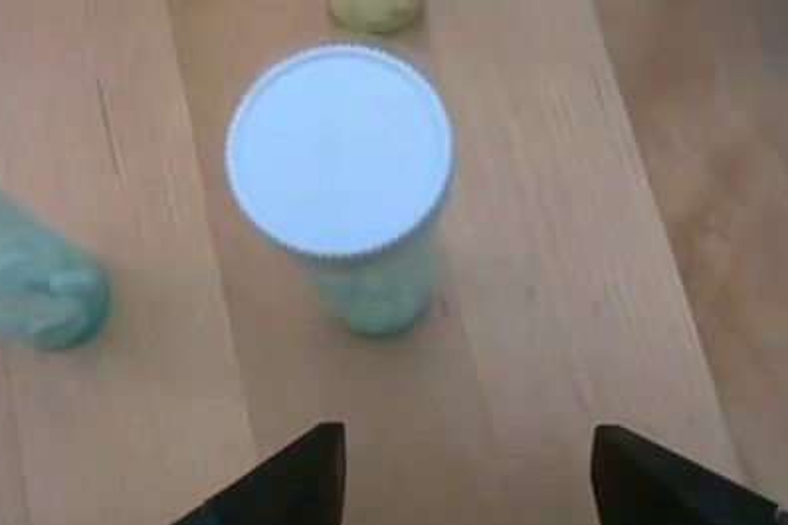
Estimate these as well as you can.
**At what distance from the camera does the white cap located at (341,135) appear? Answer in a sentence.**
I'd say 2.9 inches.

**How wide is the white cap located at (341,135), so I know how far to open the claw? Tell me briefly.**
1.0 inches, roughly.

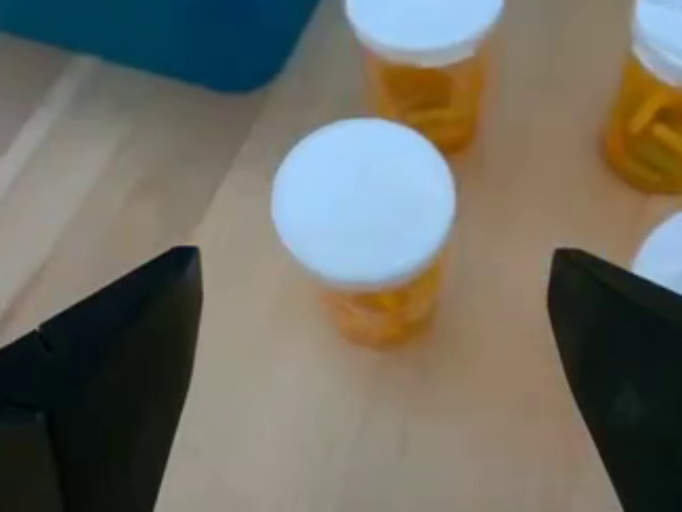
**At what distance from the camera does the white cap located at (361,187) appear? Answer in a sentence.**
I'd say 6.6 inches.

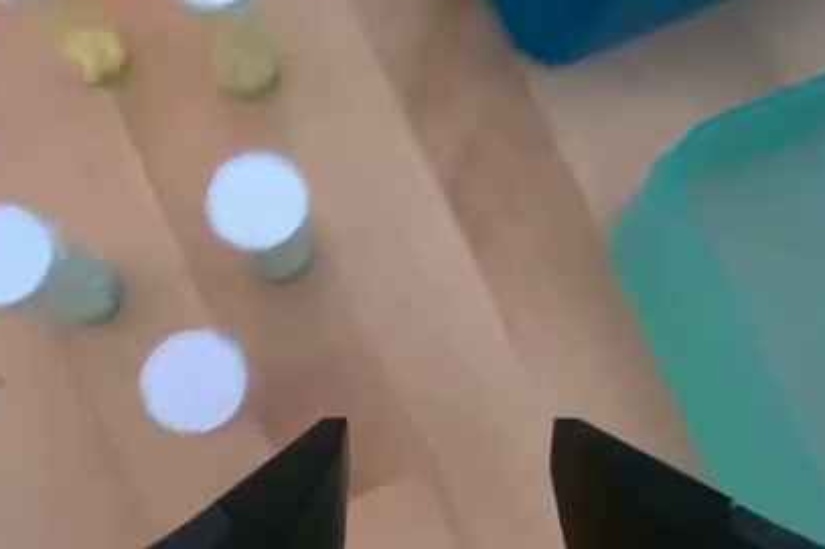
**At what distance from the camera does the white cap located at (195,369) appear? Answer in a sentence.**
I'd say 6.5 inches.

